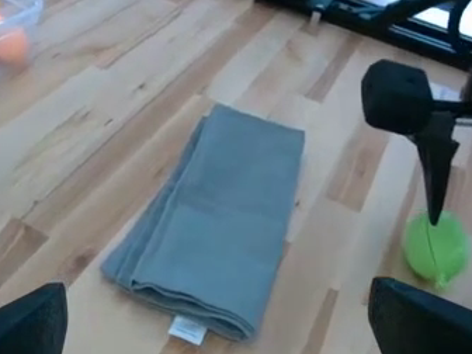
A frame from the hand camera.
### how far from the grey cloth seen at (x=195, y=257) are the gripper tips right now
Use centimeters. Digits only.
25.3

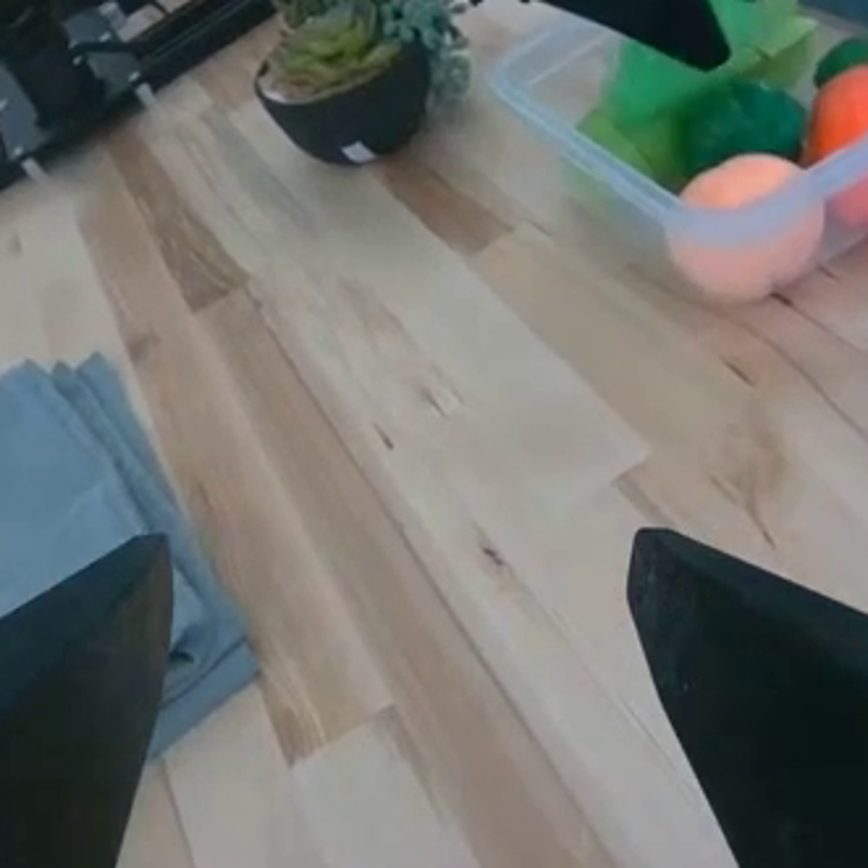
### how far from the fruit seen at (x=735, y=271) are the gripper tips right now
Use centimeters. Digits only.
26.6

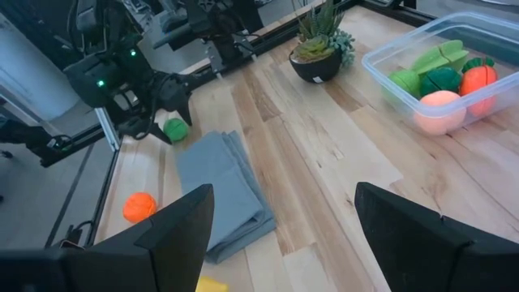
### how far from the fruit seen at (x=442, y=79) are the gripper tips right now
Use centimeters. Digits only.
34.5

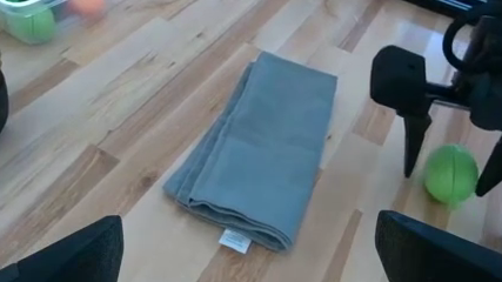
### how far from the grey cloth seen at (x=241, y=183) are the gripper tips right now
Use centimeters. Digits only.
24.8

